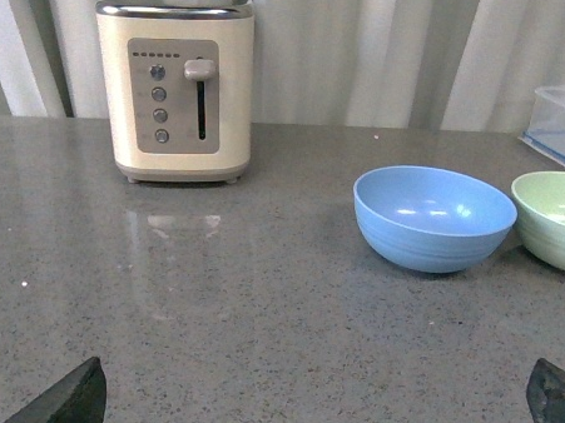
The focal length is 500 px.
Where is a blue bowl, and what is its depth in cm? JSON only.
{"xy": [430, 219], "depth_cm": 47.5}
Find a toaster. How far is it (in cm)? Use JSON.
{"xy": [176, 44], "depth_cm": 46.2}
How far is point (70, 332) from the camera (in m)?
0.344
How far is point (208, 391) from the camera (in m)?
0.305
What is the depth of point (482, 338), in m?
0.358
